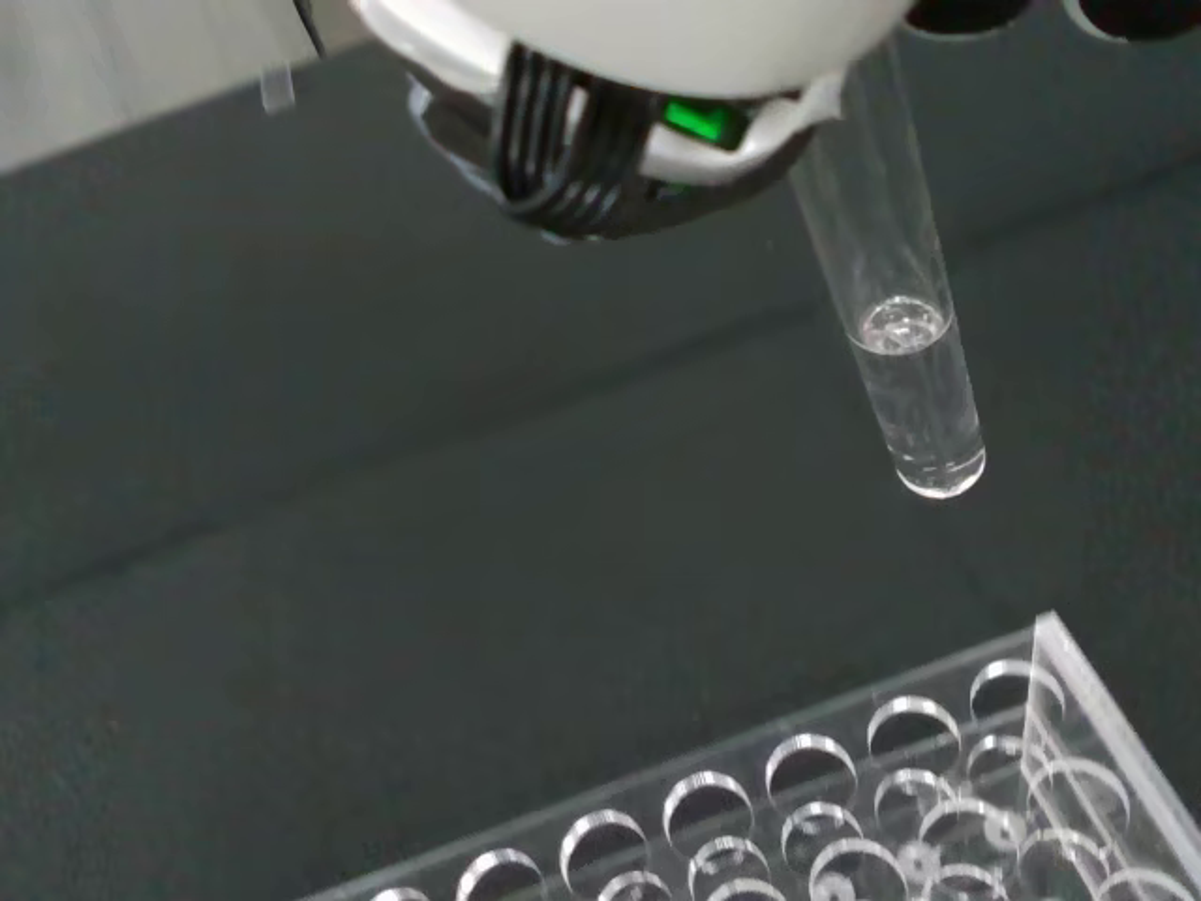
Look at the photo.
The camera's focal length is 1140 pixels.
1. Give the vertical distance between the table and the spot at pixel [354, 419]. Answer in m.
0.000
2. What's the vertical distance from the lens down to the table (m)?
0.309
